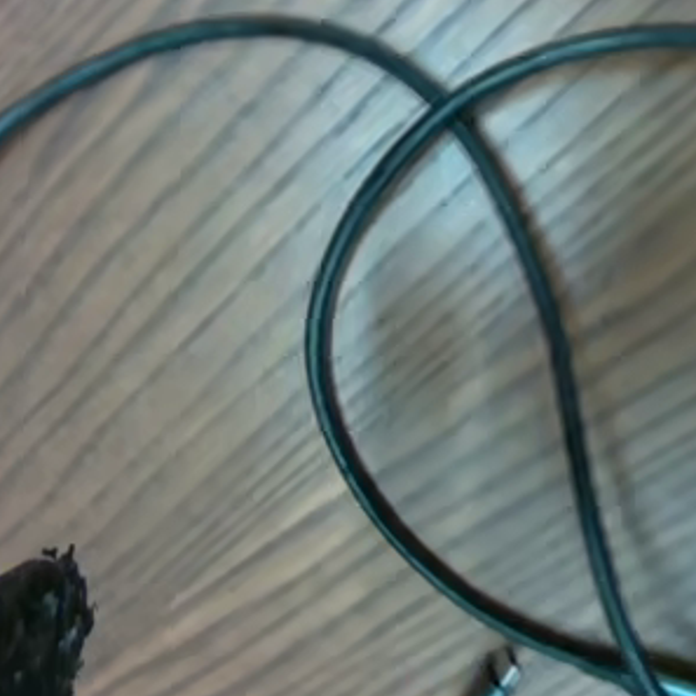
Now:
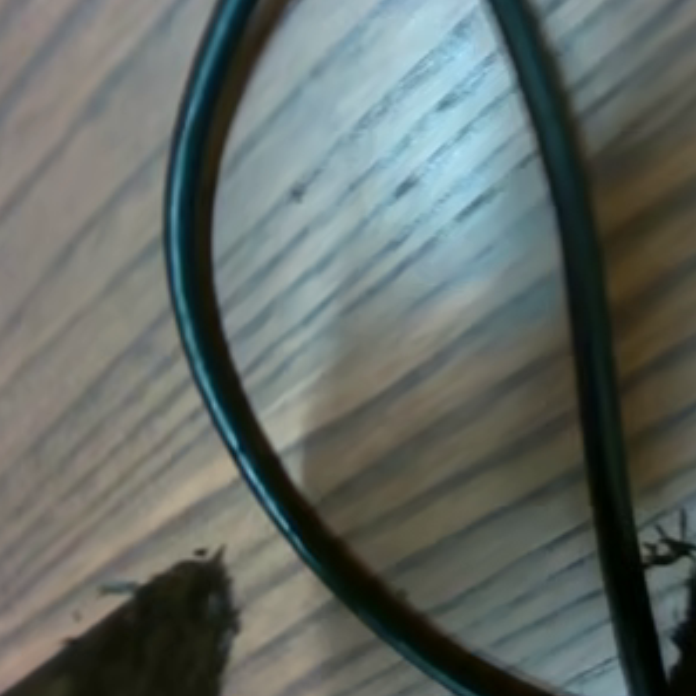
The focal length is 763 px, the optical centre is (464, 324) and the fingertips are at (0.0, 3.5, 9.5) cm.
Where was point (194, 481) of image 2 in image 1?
[317, 494]
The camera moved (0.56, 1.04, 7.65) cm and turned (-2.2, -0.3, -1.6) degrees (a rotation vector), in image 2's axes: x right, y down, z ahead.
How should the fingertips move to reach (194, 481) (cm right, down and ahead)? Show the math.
In image 1: (317, 494)
Lens distortion: small
Corrected for the turn = (317, 494) rotated by (2.2, 0.3, 1.6) degrees = (318, 459)
Disparity in x = 318 − 194 = 124 px
Pixels from centre = 318 − 464 = -146 px
Depth = (focal length × move right − pixels from centre × move ahead) ÷ disparity = (763 × 0.56 − (-146) × 7.65) ÷ 124 = (427.28 − (-1116.9)) ÷ 124 = 1544.18 ÷ 124 = 12.5 cm
Right of the camera = (x − centre x) × depth ÷ focal length = (194 − 464) × 12.5 ÷ 763 = -4.4 cm
Down from the camera = (y − centre y) × depth ÷ focal length = (481 − 324) × 12.5 ÷ 763 = 2.6 cm
From the fingertips = (right, down, depth) − fingertips = (-4.4, 2.6, 12.5) − (0.0, 3.5, 9.5) = (-4.4, -0.9, 3.0) cm
Between the fingers? no
